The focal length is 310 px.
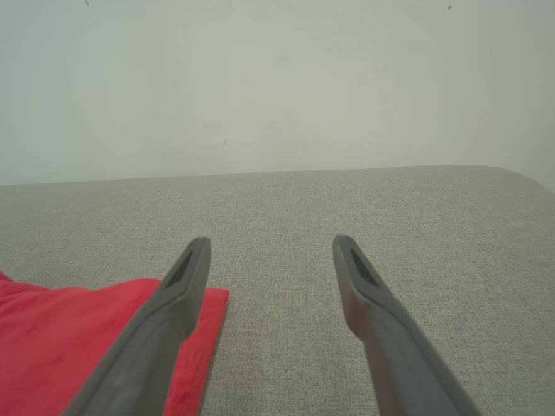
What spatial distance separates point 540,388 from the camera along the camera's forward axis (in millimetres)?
166

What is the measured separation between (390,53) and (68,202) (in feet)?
1.760

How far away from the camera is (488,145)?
58.2 cm

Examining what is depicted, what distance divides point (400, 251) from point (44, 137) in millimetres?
697

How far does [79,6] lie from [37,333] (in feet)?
1.823

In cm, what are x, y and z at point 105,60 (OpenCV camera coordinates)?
(-29.6, -25.5, 55.6)

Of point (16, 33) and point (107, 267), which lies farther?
point (16, 33)

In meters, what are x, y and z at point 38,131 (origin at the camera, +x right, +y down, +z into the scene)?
(-0.472, -0.152, 0.620)

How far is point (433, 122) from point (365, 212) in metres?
0.343

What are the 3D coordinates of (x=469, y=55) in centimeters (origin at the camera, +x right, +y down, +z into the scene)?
(31.8, -25.3, 52.1)

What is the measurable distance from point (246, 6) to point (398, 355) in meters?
0.571

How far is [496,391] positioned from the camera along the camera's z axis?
0.549ft

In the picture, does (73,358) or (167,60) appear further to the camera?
(167,60)

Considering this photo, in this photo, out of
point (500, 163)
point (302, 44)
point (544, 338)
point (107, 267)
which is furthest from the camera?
point (500, 163)

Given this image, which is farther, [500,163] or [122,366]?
[500,163]

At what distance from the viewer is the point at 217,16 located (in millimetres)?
519

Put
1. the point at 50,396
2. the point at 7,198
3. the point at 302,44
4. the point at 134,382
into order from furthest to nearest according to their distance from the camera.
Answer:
the point at 302,44 → the point at 7,198 → the point at 50,396 → the point at 134,382

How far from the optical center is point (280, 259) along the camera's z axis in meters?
0.273

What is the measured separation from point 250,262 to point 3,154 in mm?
683

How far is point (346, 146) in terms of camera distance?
601 mm

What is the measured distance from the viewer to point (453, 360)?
18.6cm

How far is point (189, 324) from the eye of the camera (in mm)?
87

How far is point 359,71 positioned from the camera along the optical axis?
54.3cm
